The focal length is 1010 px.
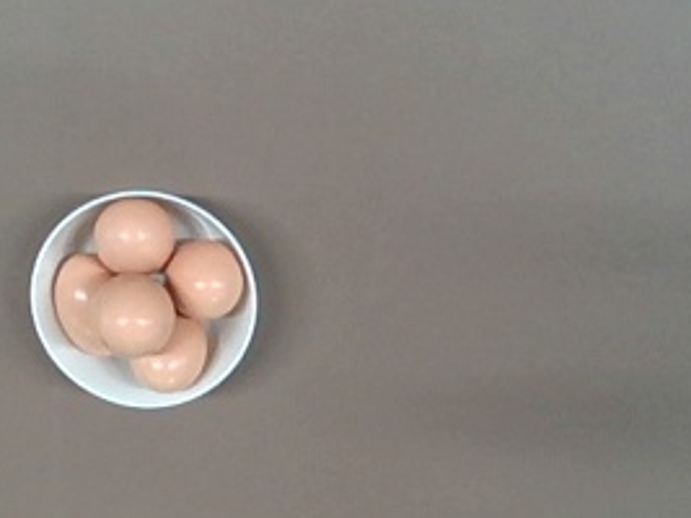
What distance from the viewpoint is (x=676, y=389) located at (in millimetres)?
606

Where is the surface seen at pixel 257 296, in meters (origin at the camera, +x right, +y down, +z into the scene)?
(-0.051, 0.022, 0.571)

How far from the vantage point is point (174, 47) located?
0.530 metres

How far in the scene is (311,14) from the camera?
532mm

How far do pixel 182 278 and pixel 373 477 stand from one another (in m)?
0.184

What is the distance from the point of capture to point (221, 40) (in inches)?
20.93

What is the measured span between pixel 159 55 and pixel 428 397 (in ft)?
0.813

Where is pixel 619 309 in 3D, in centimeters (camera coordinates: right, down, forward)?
(15.5, 3.0, 58.9)

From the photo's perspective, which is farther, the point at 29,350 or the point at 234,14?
the point at 29,350

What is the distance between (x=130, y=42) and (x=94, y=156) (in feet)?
0.209

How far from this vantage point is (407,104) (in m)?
0.548

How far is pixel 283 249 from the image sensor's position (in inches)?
22.24

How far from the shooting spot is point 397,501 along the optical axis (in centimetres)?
61.3

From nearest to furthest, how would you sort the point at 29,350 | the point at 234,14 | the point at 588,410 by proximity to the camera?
the point at 234,14, the point at 29,350, the point at 588,410

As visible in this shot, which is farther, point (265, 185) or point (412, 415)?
point (412, 415)

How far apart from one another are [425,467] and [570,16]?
0.876 feet

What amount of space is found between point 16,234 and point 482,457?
30.4 cm

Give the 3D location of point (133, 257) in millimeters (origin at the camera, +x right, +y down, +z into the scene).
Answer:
(-108, 0, 506)

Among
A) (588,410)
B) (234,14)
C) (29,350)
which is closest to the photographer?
(234,14)

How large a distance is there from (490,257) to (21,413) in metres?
0.289

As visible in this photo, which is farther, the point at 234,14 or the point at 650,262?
the point at 650,262

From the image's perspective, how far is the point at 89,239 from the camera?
538 millimetres

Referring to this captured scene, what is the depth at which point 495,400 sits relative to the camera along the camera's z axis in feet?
1.967
